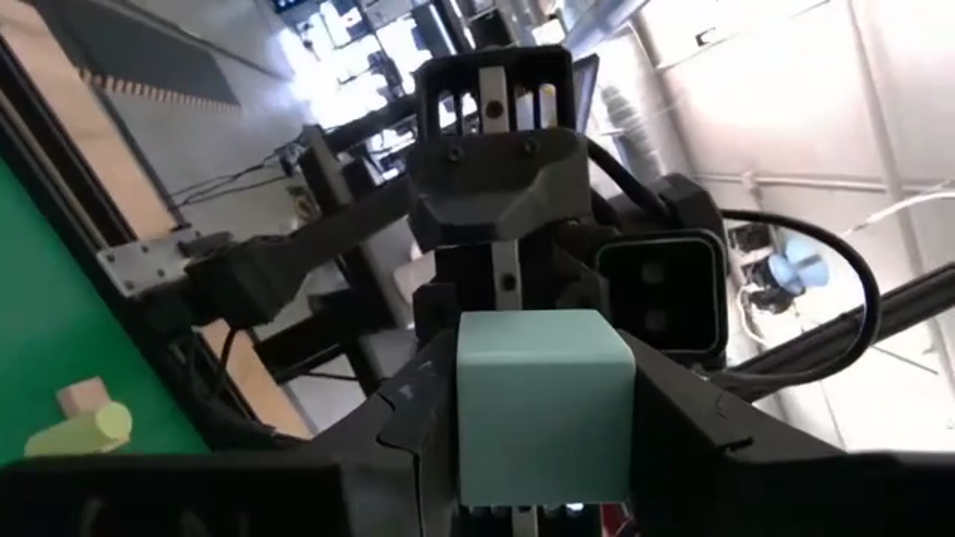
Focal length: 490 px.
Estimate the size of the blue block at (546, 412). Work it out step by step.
Real size ≈ 3.6 cm
Edges: (546, 311), (546, 503)
Size in pixels = 503 − 311 = 192 px
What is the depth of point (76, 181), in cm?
49.8
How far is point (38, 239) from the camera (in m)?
0.44
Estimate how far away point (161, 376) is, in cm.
49.9
